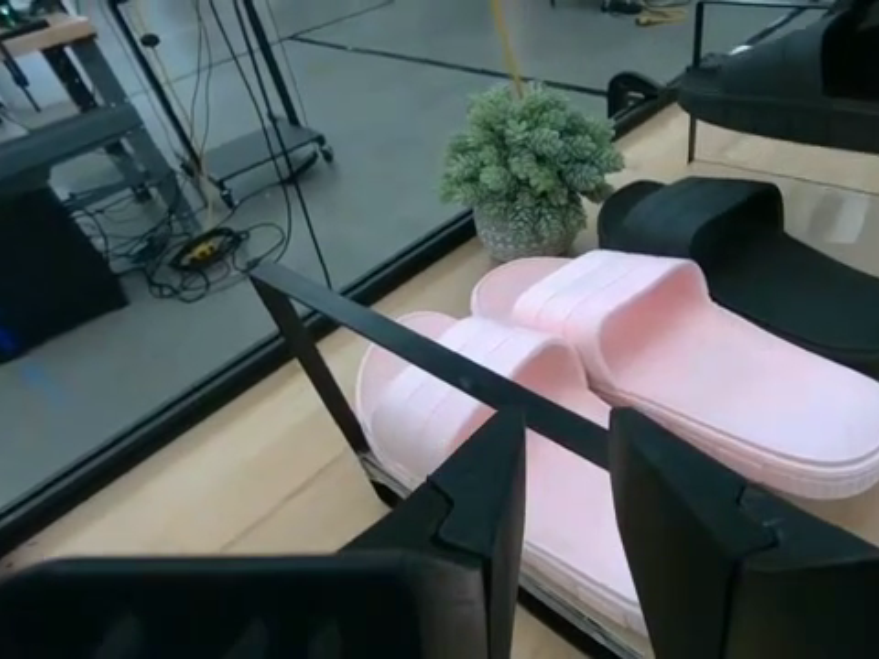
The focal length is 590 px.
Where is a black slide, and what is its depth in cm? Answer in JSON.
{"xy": [709, 220], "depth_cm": 36.3}
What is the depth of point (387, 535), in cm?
6.2
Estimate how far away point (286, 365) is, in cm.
47.9
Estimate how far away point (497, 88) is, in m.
0.485
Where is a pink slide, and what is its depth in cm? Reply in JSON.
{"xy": [795, 420], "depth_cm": 28.1}
